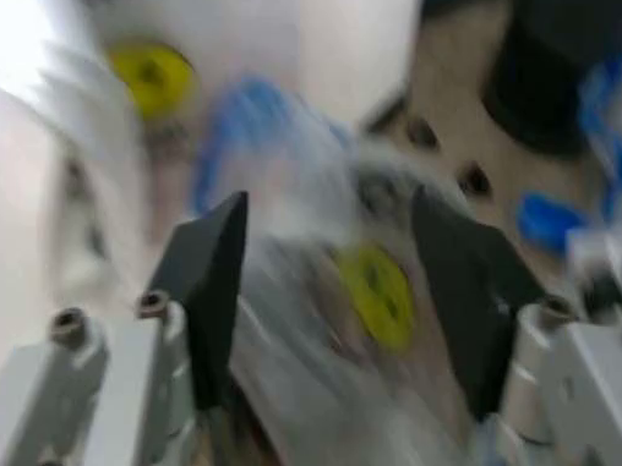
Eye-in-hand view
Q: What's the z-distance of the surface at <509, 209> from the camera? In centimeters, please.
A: I'd estimate 72.9 centimeters.
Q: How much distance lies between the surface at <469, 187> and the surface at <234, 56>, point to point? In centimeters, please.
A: About 54.0 centimeters, straight-line.
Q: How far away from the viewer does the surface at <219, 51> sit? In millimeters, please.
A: Somewhere near 369 millimeters.
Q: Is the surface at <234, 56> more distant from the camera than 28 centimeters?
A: yes
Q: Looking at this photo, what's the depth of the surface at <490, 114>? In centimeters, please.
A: Approximately 83.5 centimeters.
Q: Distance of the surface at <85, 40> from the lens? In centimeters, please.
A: Estimated at 22.6 centimeters.
